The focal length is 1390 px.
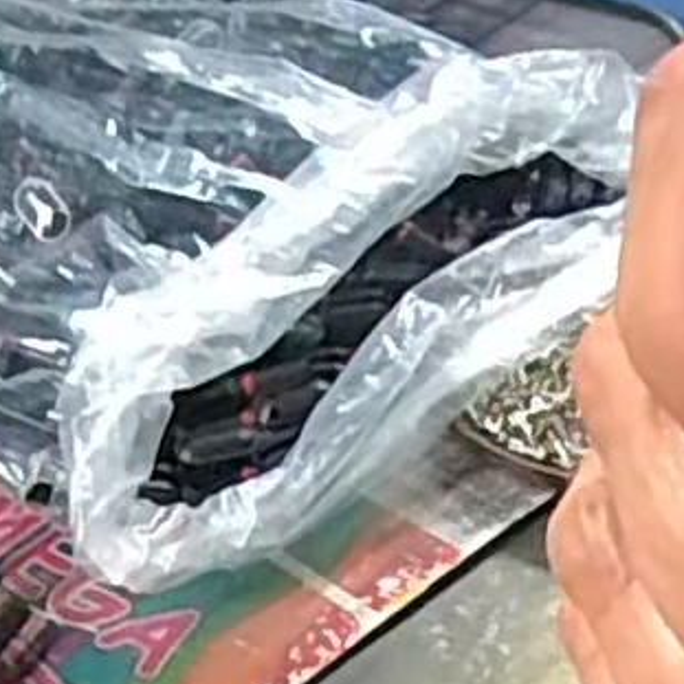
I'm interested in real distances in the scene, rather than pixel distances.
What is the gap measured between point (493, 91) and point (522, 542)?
0.154 meters

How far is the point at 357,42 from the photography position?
49.2 cm

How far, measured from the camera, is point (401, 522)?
355 millimetres

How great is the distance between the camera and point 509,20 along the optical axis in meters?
0.612

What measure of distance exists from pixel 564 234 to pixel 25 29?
8.00 inches

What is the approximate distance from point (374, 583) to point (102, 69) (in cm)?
21.5

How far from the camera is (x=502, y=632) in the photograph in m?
0.324

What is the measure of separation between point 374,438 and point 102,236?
11.0 centimetres

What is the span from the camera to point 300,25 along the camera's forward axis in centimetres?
50.4

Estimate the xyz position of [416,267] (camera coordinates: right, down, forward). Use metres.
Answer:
(0.023, -0.023, 0.434)

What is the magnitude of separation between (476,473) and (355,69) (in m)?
0.179

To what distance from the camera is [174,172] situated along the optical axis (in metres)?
0.422

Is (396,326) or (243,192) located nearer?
(396,326)

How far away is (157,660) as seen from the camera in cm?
32.6

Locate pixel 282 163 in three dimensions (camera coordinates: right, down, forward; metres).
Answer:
(-0.018, -0.055, 0.427)

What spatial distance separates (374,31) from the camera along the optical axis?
1.616ft

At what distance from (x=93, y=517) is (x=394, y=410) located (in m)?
0.082

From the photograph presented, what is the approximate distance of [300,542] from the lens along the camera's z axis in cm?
35.3

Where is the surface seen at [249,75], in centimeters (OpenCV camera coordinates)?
(-3.1, -8.9, 46.4)
